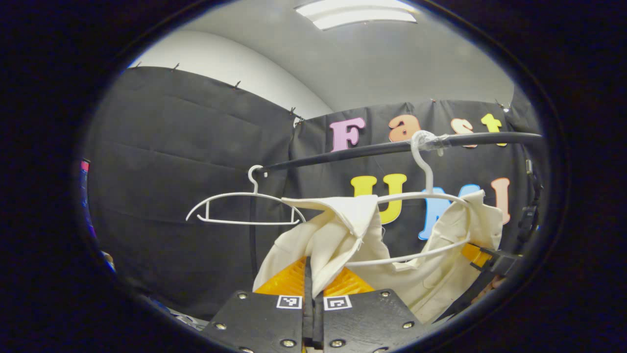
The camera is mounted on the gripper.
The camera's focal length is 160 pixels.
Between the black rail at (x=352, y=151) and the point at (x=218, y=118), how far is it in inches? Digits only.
41.9
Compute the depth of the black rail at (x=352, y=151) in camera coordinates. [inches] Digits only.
10.0
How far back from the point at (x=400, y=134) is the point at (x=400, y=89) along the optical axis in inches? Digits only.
30.7
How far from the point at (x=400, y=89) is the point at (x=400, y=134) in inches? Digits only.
59.8
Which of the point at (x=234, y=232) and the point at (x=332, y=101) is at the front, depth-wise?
point at (x=234, y=232)
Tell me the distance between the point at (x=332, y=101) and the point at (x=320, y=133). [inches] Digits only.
58.1
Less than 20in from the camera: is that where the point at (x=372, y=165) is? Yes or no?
no
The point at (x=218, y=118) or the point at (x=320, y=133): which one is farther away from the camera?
point at (x=320, y=133)
